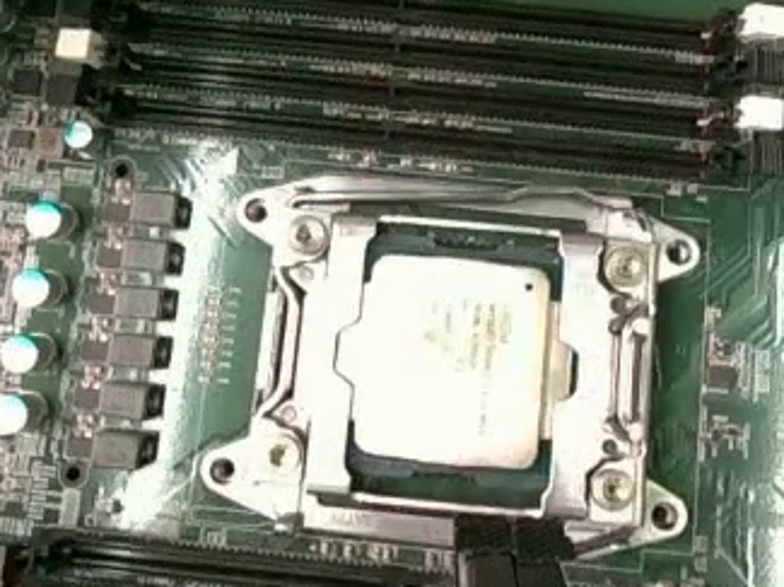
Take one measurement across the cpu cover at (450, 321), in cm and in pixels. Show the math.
Physical span ≈ 6.9 cm
Edge pixels: (438, 515), (459, 185)
Span in pixels = √((459 - 438)² + (515 - 185)²) = 331 px
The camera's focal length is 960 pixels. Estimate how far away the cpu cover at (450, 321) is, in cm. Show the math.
Distance from the camera = focal length · physical span / span in pixels = 960 · 6.9 / 331 = 20.0 cm
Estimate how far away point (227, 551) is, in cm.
19.9
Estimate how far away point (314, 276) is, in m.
0.208
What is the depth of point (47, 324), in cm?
20.9
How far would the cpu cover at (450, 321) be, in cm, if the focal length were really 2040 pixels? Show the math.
Distance from the camera = focal length · physical span / span in pixels = 2040 · 6.9 / 331 = 42.5 cm
